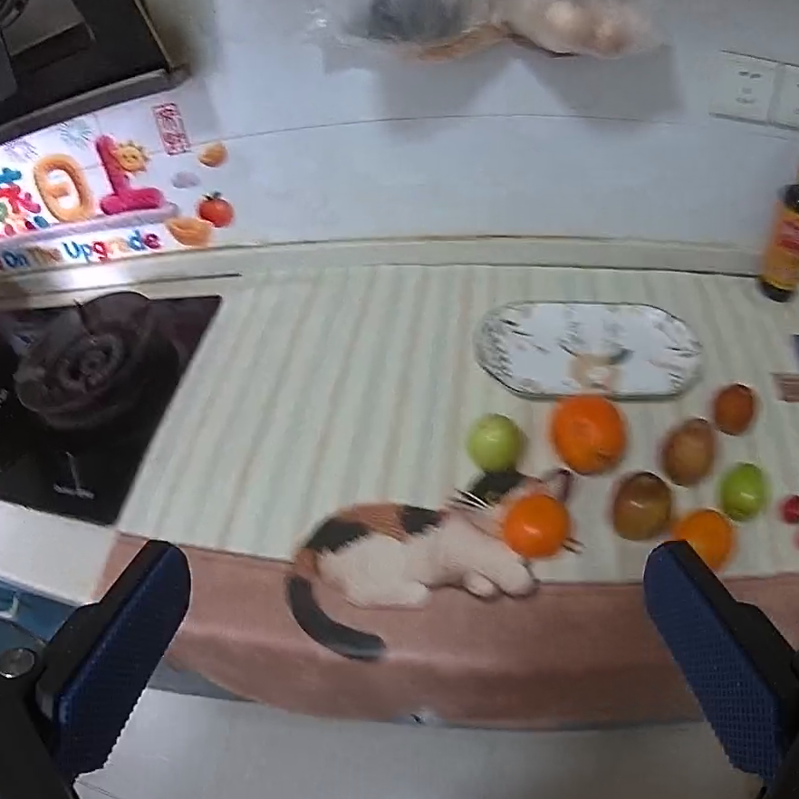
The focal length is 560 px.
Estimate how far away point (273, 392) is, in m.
0.671
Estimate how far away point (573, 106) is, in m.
0.610
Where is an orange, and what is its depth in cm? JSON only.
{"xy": [589, 429], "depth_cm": 51.3}
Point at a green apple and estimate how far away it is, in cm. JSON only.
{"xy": [493, 442], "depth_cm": 53.5}
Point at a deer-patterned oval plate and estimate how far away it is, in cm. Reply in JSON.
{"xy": [538, 348], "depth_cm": 66.7}
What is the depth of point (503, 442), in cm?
53.5
